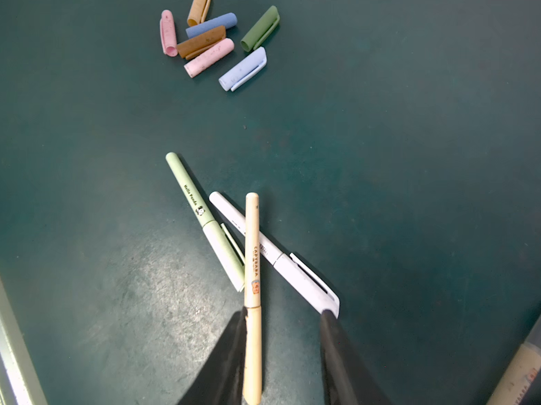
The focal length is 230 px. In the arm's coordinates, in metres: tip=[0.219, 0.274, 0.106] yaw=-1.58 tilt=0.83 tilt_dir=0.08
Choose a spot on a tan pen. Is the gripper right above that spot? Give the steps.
Tan pen: at (252, 264)
Going straight down, the gripper lands at: (291, 304)
Error right in the image ≈ -0.027 m
Error up in the image ≈ 0.027 m
Image right, in the arm's axes = (cos(yaw), sin(yaw)) = (cos(-1.58), sin(-1.58)) = (-0.009, -1.000)
Image up, in the arm's axes = (-sin(yaw), cos(yaw)) = (1.000, -0.009)
Move = error right × image right + error up × image up = -0.027 × (-0.009, -1.000) + 0.027 × (1.000, -0.009) = (0.027, 0.027) m
Target = tip + move = (0.219, 0.274) + (0.027, 0.027) = (0.246, 0.301) m
Length of the move = √(0.027² + 0.027²) = 0.038 m
Lined up (within 0.02 m)? 0.038 ≥ 0.02, so no
